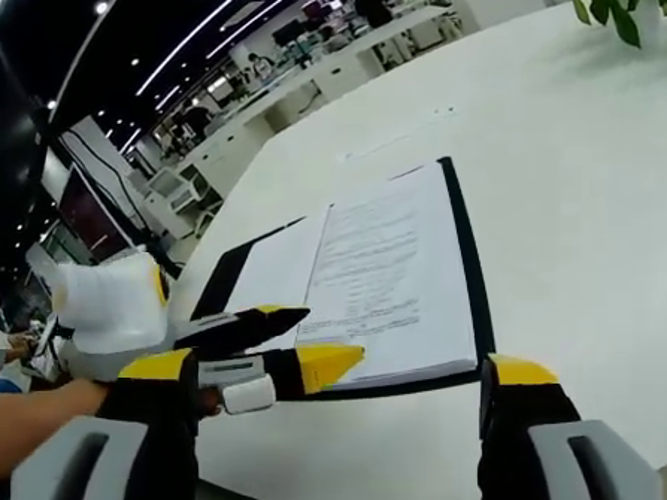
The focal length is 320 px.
Question: Please identify which of the spot at (546,387) and the printed page at (390,269) is nearest the camera.
Answer: Looks like the spot at (546,387).

Question: What distance is the spot at (220,52) from the camera at?
Answer: Close to 5.134 m.

Question: Using depth, how far is the spot at (239,266) from the printed page at (390,269)?
Answer: Somewhere around 0.331 m.

